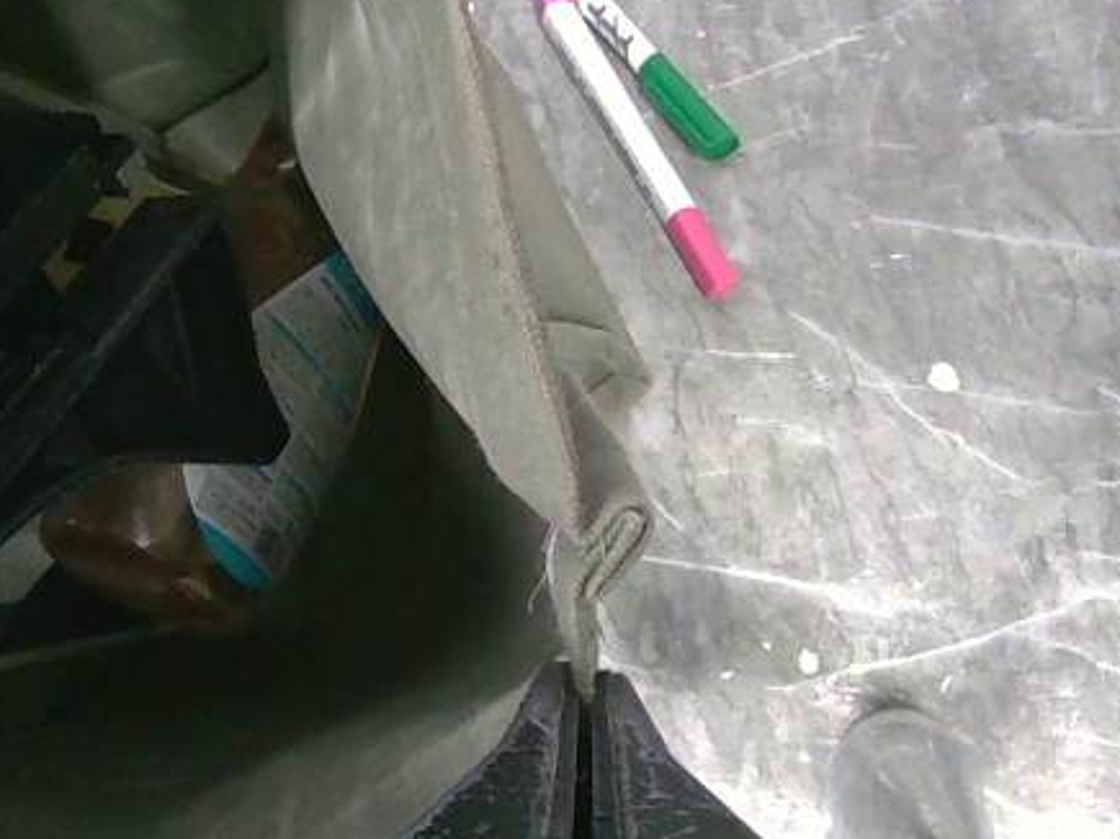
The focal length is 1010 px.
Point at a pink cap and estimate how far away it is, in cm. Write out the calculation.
Position in the image: (691, 235)
Endpoints: (680, 215), (725, 293)
Span in pixels = sqrt((725 - 680)^2 + (293 - 215)^2) = 90 px
Physical span ≈ 3.1 cm
Depth = focal length * physical span / span in pixels = 1010 * 3.1 / 90 = 34.8 cm
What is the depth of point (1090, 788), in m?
0.33
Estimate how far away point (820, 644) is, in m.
0.35
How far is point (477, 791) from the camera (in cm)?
9.6
